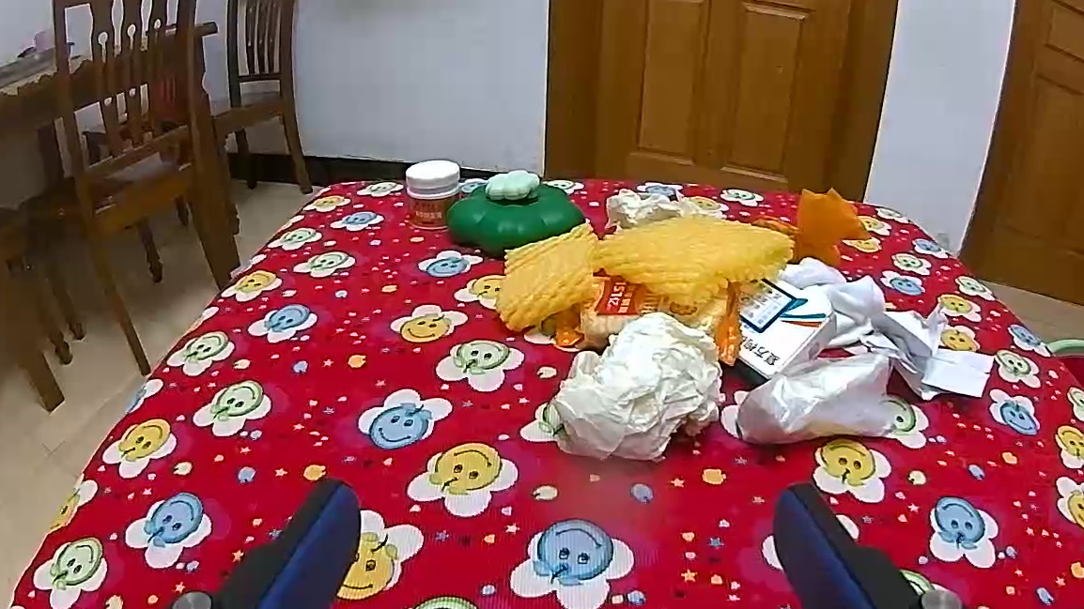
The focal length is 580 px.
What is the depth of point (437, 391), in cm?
26.2
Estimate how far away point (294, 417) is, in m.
0.239
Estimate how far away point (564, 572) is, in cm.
18.1
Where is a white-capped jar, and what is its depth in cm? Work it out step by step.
Location: (432, 184)
Opposite edges: (433, 160), (433, 227)
Apparent size = 227 - 160 = 67 px
True size: about 5.0 cm
Distance = focal length * true size / apparent size = 580 * 5.0 / 67 = 43.3 cm
